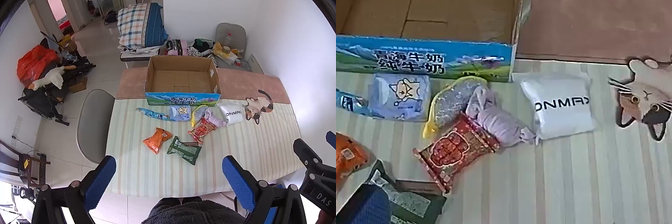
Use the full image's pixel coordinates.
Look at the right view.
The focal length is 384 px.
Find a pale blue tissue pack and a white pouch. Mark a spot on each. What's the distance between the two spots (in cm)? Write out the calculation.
Pale blue tissue pack: at (399, 95), depth ≈ 59.3 cm
White pouch: at (562, 105), depth ≈ 62.6 cm
Gap across the image ≈ 26.6 cm
Depth gap = 62.6 − 59.3 = 3.3 cm
Total distance = √(gap across the image² + depth gap²) = √(26.6² + 3.3²) = 26.8 cm
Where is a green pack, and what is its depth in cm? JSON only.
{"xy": [410, 209], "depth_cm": 51.5}
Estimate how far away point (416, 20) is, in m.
0.693
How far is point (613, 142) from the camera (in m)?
0.639
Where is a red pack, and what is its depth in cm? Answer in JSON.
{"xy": [457, 148], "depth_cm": 58.1}
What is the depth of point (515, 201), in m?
0.563
